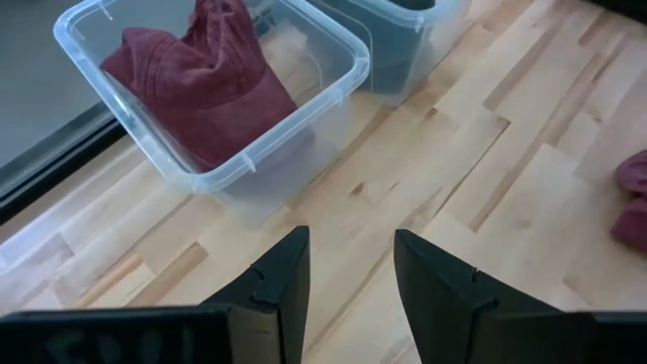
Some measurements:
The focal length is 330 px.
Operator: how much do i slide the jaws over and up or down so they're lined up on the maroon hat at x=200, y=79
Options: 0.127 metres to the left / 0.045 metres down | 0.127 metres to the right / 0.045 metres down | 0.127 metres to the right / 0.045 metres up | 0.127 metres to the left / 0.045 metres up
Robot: 0.127 metres to the left / 0.045 metres up
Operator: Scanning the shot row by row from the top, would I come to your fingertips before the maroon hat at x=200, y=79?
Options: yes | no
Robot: no
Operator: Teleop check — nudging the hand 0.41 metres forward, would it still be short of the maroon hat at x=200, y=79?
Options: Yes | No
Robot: No
